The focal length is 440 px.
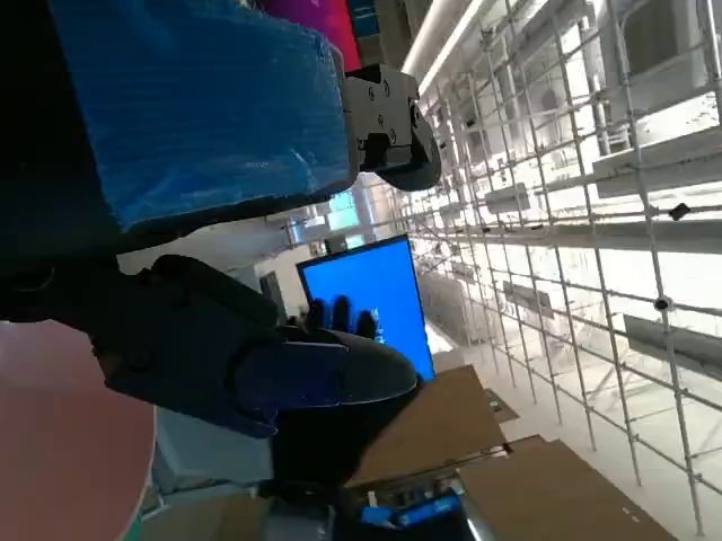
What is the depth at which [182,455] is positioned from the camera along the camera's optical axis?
111.1 centimetres

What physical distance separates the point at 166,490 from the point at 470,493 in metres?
2.614

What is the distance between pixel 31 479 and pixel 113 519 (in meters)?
0.062

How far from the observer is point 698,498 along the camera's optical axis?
2.847 metres

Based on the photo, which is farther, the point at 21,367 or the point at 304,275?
the point at 304,275

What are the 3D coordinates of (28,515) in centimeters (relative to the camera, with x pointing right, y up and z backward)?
(-19.3, -14.2, -25.6)

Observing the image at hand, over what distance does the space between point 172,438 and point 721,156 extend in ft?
8.977

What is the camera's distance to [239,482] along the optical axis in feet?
3.713

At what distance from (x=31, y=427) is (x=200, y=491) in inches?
39.02

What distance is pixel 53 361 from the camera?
0.314 m

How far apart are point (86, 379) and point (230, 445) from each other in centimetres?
87.1

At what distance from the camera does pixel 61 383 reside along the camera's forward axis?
31.6 cm

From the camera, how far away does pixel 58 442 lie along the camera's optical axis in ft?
0.978

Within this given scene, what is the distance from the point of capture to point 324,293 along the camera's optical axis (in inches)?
54.94

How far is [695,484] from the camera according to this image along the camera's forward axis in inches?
113.34

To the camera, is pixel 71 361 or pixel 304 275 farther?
pixel 304 275

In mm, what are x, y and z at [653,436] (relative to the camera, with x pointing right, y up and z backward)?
(2189, -1218, -3258)

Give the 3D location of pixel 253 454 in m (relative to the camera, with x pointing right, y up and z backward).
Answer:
(-0.269, -0.460, -1.115)

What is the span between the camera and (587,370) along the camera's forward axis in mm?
4046

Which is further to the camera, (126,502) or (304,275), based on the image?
(304,275)

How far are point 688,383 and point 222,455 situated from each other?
125.67 inches
